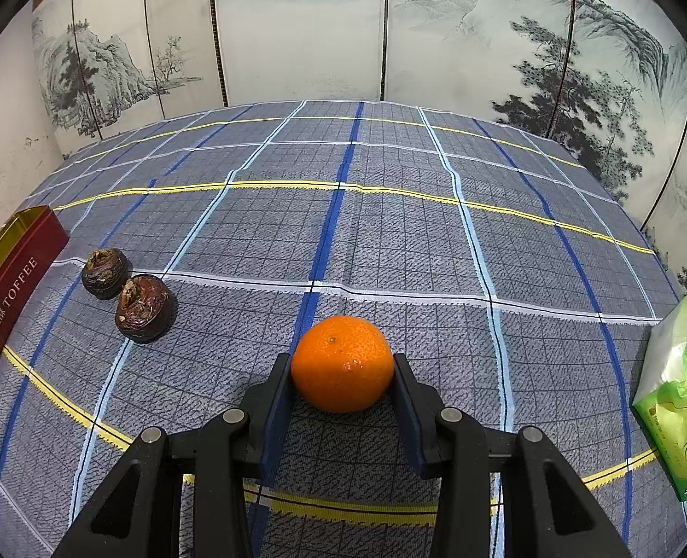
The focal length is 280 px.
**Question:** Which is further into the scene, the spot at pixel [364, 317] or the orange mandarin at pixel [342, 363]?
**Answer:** spot at pixel [364, 317]

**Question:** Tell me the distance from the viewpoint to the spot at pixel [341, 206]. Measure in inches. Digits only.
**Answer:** 8.2

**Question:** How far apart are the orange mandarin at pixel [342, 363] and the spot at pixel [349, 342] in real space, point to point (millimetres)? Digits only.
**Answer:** 8

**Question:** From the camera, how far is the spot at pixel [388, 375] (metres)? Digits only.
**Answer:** 0.098

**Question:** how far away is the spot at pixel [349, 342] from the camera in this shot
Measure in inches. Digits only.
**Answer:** 3.8

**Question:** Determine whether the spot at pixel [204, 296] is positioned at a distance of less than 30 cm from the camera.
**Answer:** yep

